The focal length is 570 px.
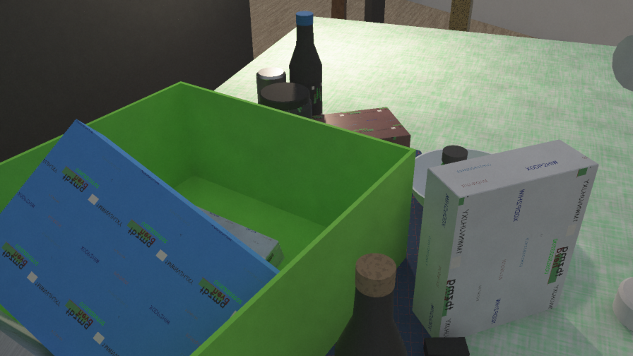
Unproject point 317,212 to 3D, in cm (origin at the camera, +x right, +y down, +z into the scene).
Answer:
(0.2, 5.0, 83.7)

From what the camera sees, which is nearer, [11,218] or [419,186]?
[11,218]

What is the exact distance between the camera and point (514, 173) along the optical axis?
58.0 centimetres

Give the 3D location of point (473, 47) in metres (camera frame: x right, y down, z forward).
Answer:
(0.416, -0.345, 1.509)

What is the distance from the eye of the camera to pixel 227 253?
533 mm

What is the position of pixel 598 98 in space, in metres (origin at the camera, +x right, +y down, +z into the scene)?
(0.606, -0.171, 1.228)

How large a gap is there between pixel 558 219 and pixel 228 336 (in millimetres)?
377

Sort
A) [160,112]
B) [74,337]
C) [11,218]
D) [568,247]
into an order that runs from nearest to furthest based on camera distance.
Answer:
1. [74,337]
2. [11,218]
3. [568,247]
4. [160,112]

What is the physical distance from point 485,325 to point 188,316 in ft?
1.145

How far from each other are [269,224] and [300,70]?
12.10 inches

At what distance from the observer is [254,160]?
864 mm

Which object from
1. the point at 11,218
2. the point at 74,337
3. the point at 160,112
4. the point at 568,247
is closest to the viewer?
the point at 74,337

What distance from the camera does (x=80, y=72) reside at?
1.178m

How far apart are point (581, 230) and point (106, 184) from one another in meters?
0.658

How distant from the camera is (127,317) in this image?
53.4 cm

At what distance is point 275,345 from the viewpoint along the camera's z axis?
53.2 cm

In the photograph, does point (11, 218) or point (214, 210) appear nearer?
point (11, 218)

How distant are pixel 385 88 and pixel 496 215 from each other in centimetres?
74.7

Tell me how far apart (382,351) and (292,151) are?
0.415 metres

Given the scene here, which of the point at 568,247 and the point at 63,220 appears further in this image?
the point at 568,247

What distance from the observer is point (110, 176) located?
572mm

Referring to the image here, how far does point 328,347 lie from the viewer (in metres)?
0.645

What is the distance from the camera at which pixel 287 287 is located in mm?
520
